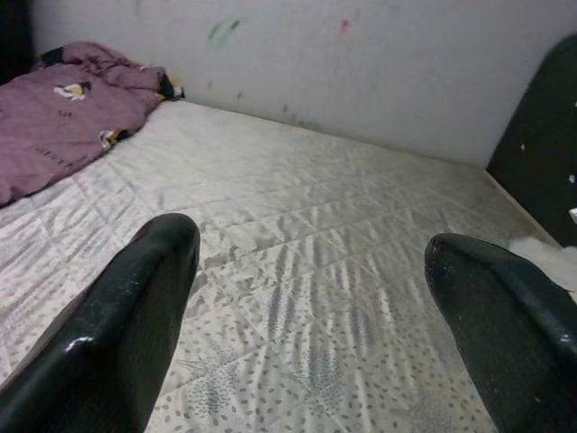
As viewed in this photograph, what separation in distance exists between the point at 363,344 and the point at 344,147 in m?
0.850

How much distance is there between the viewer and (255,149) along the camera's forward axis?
3.613 feet

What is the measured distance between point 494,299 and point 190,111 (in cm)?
130.0

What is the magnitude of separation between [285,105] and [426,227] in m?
0.719

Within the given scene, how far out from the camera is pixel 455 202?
3.606 feet

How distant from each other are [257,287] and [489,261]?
1.846ft

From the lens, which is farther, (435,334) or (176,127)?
(176,127)

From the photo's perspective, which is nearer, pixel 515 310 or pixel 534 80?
pixel 515 310

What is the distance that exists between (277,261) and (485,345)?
2.024ft

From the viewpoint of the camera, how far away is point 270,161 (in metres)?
1.051

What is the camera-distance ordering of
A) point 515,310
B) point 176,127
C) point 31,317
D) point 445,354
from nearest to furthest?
point 515,310 → point 31,317 → point 445,354 → point 176,127

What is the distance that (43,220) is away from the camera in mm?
646

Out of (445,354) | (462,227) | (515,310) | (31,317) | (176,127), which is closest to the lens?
(515,310)

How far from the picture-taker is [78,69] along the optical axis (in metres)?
1.179

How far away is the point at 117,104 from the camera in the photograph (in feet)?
3.541

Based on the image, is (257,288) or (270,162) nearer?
(257,288)

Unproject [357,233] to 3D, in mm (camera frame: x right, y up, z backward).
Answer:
(151, -36, -830)

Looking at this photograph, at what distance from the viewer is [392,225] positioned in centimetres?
89.6

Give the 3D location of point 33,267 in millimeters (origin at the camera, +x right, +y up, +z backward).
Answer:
(-395, -77, -554)

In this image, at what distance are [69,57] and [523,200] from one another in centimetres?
157.2

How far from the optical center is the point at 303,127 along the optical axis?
1.389 metres

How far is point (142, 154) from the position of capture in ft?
3.033

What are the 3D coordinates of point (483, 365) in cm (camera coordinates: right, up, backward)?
(4.1, -3.1, -7.7)
